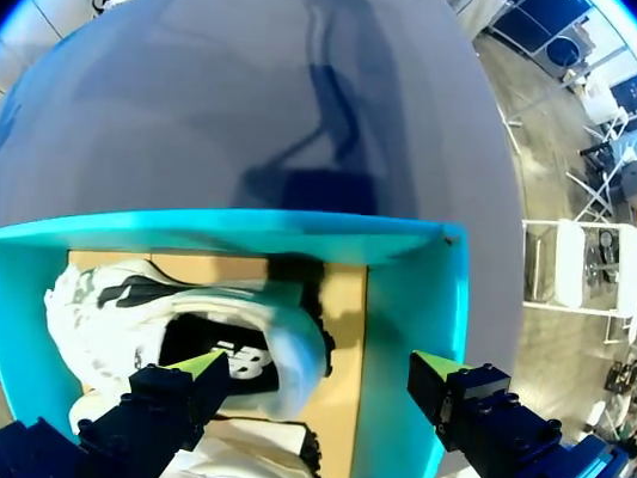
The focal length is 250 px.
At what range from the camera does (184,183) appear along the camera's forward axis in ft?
0.750

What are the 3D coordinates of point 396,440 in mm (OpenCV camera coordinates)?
(53, 134, 124)

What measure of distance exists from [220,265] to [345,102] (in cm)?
22.1

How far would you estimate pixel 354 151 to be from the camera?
0.251 m

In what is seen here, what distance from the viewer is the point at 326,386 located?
0.211m

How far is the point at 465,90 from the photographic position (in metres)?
0.287

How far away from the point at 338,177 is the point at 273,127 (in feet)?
0.289

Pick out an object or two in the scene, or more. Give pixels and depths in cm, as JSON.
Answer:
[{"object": "shoe", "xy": [181, 325], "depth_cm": 16.8}, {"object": "box wall", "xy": [420, 289], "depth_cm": 12.9}]

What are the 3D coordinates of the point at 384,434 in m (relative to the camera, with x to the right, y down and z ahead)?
(0.050, 0.146, 0.143)

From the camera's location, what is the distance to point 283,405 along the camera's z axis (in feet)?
0.317

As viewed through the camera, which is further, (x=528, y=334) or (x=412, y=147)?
(x=528, y=334)

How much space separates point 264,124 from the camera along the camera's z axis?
0.244 m

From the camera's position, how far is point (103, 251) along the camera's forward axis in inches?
7.83

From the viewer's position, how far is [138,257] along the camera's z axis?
0.666 feet

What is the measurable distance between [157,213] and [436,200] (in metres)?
0.258

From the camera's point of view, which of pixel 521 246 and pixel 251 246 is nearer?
pixel 251 246

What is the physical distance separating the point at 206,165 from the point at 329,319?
19.4 centimetres

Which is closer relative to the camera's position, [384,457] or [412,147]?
[384,457]
